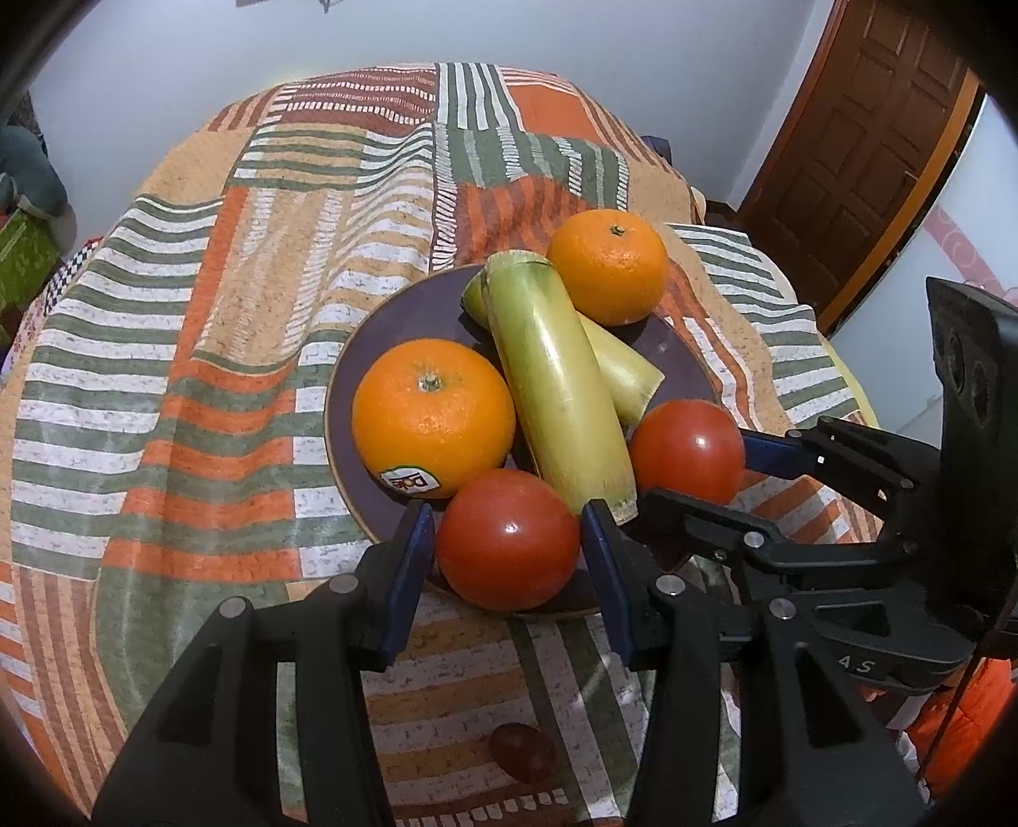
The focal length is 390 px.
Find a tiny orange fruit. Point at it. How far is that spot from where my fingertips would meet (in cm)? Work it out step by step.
Where the fingertips would meet: at (510, 512), depth ≈ 13.1 cm
Tiny orange fruit: at (432, 420), depth ≈ 12.8 cm
Forward = object depth - fingertip depth = 12.8 - 13.1 = -0.3 cm
Right of the fingertips ≈ -2.6 cm
Down from the fingertips ≈ -3.1 cm
Total distance = √(forward² + right² + down²) = √((-0.3)² + (-2.6)² + (-3.1)²) = 4.1 cm
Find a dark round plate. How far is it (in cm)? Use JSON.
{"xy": [425, 308], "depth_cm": 20.1}
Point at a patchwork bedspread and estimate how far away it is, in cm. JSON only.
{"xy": [196, 277], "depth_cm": 19.8}
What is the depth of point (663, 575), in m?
0.08
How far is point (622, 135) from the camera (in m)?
0.44
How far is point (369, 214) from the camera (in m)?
0.24
